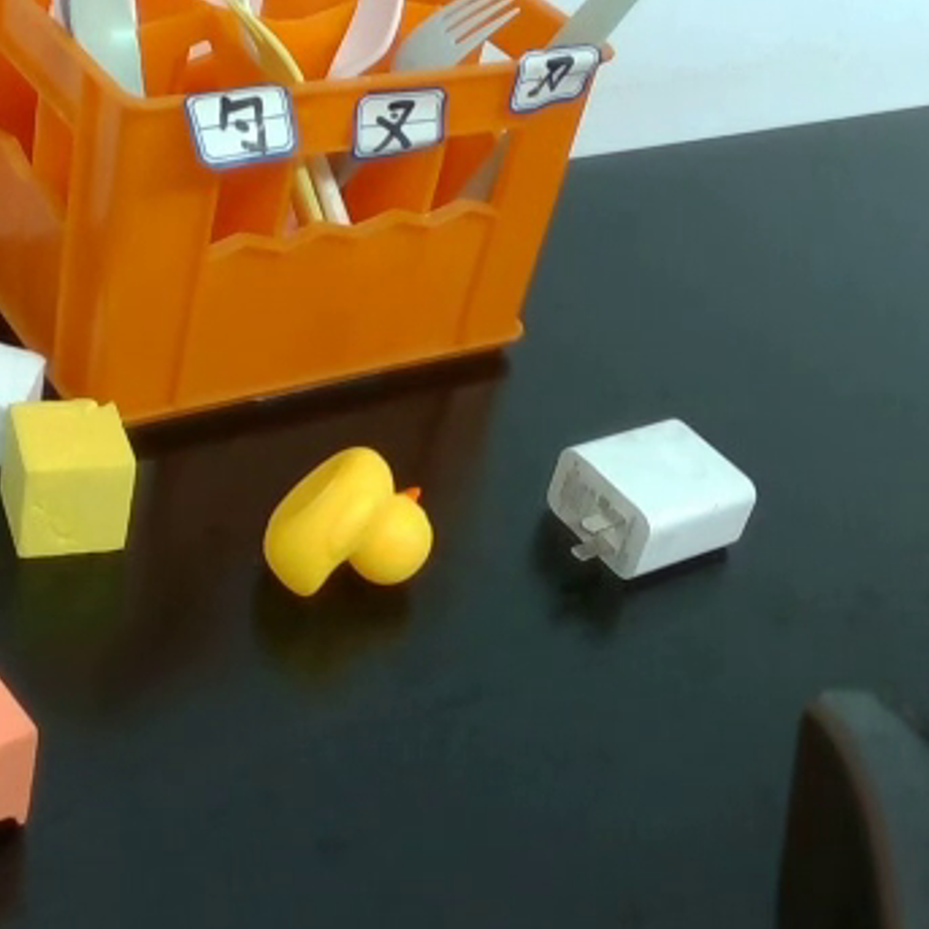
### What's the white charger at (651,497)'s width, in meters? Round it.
0.06 meters

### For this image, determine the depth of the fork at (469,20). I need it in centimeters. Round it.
Depth: 58 centimeters.

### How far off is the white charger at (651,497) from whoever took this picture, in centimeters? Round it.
About 56 centimeters.

